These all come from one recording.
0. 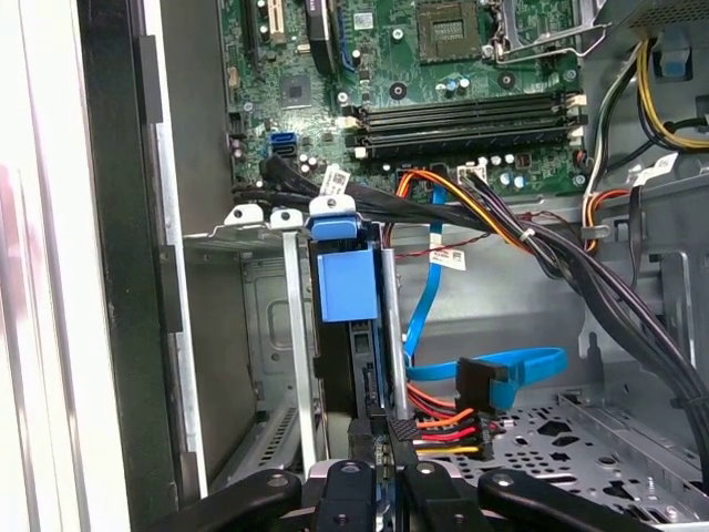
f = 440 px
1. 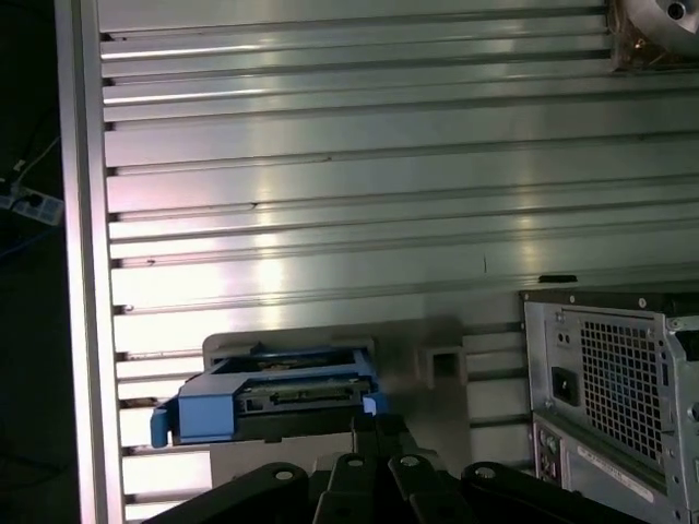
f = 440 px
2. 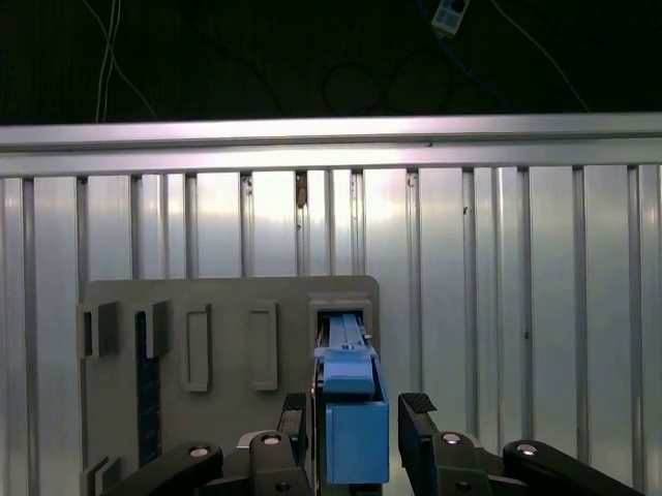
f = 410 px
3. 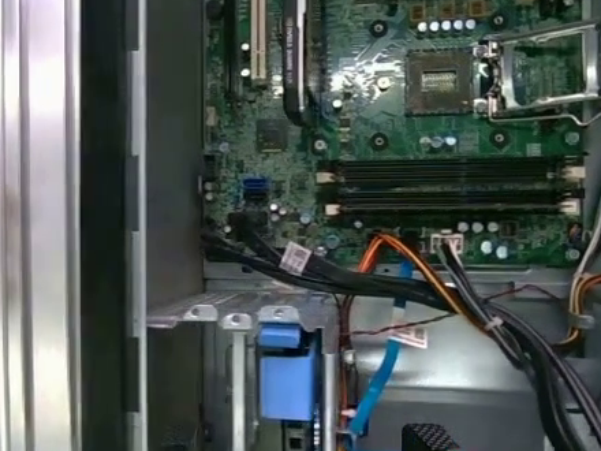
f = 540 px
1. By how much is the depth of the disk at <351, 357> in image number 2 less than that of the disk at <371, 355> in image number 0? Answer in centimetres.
2.5 centimeters
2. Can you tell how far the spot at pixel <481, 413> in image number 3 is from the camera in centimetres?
36.8 centimeters
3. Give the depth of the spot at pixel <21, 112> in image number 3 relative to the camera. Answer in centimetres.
42.1 centimeters
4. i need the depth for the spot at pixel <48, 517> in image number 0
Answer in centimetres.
33.9 centimeters
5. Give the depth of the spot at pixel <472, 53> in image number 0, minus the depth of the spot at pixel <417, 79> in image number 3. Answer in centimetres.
-5.7 centimeters
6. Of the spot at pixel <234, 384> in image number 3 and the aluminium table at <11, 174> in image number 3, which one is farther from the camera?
the aluminium table at <11, 174> in image number 3
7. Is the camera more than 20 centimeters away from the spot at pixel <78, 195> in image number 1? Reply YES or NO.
YES
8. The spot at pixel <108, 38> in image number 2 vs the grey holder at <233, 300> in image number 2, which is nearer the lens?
the grey holder at <233, 300> in image number 2
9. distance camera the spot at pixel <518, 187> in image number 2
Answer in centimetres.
29.8 centimeters
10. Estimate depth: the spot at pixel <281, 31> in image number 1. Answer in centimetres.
38.4 centimeters
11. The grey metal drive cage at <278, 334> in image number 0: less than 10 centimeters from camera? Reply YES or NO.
NO
